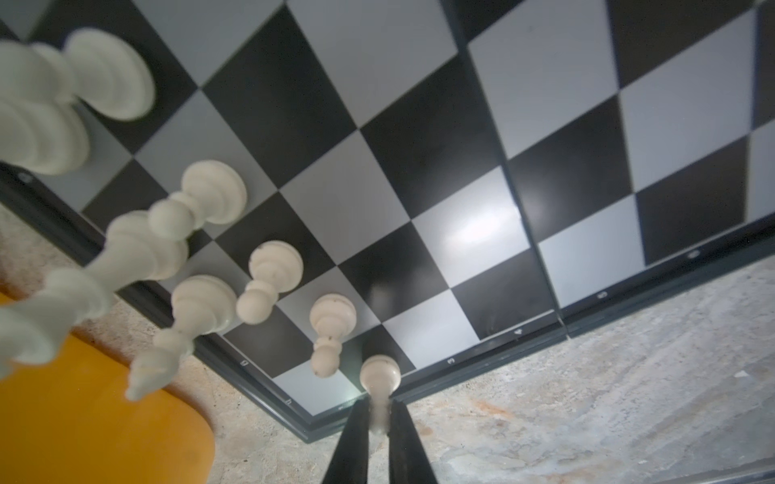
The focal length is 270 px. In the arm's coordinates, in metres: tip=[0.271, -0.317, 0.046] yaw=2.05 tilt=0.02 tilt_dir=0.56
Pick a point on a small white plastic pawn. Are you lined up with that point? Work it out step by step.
Small white plastic pawn: pixel (332, 315)
Spot straight below the gripper: (371, 391)
Offset right in the picture ≈ -0.012 m
Offset up in the picture ≈ 0.032 m
Picture right, in the arm's axes = (cos(yaw), sin(yaw)) = (cos(2.05), sin(2.05)) = (-0.461, 0.887)
Picture up, in the arm's axes = (-sin(yaw), cos(yaw)) = (-0.887, -0.461)
Move = offset right · picture right + offset up · picture up = -0.012 · (-0.461, 0.887) + 0.032 · (-0.887, -0.461) = (-0.023, -0.025) m
Target = tip + move = (0.271, -0.317) + (-0.023, -0.025) = (0.248, -0.342) m
Length of the move = √((-0.023)² + (-0.025)²) = 0.034 m
Lined up (within 0.02 m)? 0.034 ≥ 0.02, so no
